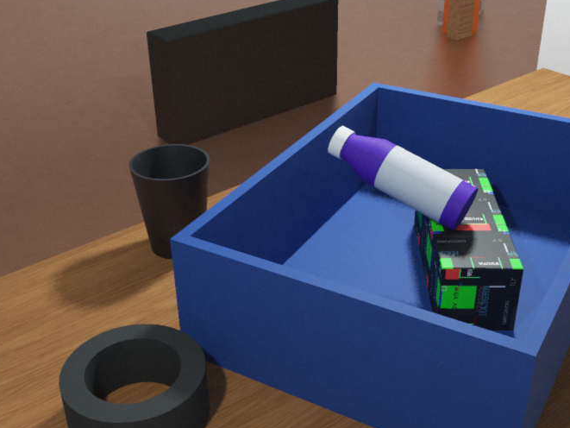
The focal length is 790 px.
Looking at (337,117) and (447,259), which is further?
(337,117)

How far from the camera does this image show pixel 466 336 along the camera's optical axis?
1.764 feet

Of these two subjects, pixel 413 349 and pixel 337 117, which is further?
pixel 337 117

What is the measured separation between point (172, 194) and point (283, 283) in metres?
0.23

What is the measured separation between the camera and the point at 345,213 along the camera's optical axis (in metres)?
0.91

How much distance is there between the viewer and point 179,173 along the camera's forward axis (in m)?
0.86

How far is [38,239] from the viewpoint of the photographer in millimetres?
2100

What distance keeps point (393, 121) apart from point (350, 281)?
0.791ft

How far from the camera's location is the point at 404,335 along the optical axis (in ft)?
1.86

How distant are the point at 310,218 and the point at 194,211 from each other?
0.418 feet

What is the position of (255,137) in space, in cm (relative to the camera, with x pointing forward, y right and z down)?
(262.9, -9.8, -25.5)

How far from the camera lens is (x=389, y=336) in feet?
1.88

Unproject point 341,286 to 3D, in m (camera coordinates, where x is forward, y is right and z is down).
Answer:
(0.588, 0.043, 0.054)

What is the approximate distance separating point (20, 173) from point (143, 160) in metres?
1.73

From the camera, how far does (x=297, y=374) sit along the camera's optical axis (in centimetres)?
64.4

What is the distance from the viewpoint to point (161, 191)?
0.79 m

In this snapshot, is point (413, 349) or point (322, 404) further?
point (322, 404)
